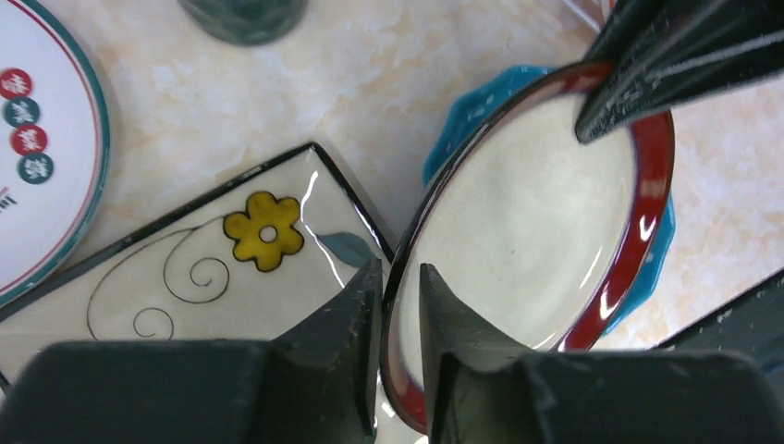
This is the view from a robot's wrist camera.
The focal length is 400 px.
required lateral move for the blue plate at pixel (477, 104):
right
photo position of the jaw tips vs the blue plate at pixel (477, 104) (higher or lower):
lower
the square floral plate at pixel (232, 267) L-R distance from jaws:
10.1cm to the left
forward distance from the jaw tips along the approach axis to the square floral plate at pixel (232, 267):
5.4cm
